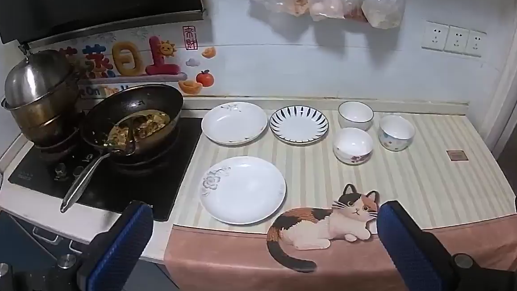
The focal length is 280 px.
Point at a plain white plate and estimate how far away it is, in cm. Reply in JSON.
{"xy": [233, 121], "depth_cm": 86.6}
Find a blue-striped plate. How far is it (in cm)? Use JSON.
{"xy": [299, 125], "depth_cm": 84.3}
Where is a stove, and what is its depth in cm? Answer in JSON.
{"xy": [106, 171], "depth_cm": 68.0}
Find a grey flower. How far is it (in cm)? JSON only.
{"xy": [211, 182], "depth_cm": 65.5}
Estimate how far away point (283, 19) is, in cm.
73.5
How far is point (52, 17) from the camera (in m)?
0.54
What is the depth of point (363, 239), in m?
0.53
